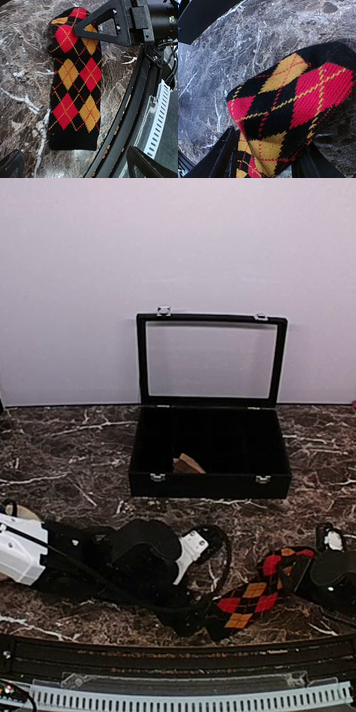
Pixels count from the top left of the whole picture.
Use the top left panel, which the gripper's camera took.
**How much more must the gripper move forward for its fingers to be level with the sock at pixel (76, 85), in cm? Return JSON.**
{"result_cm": 12.3}

